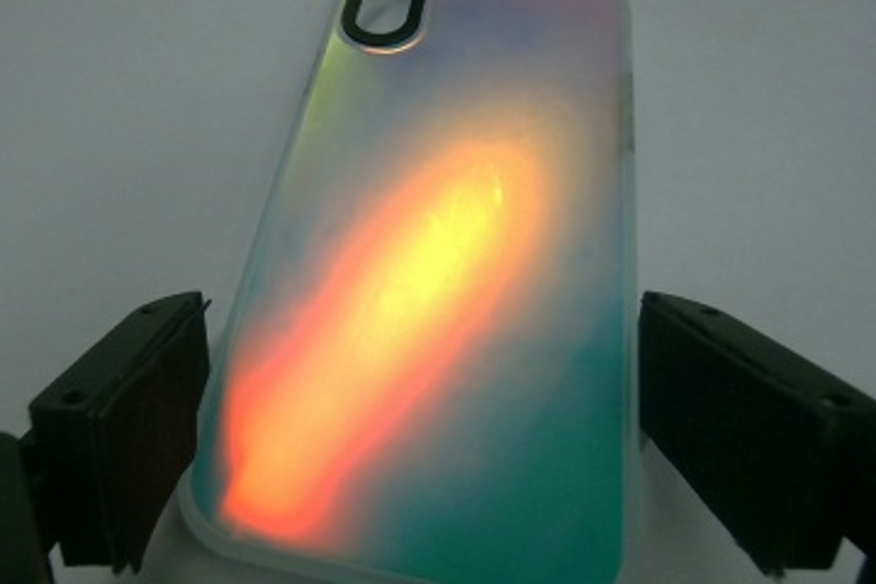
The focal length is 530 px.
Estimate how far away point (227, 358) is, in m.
0.093
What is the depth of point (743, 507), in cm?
6.9
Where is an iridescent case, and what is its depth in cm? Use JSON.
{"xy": [410, 461], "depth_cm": 8.7}
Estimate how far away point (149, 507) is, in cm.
7.1
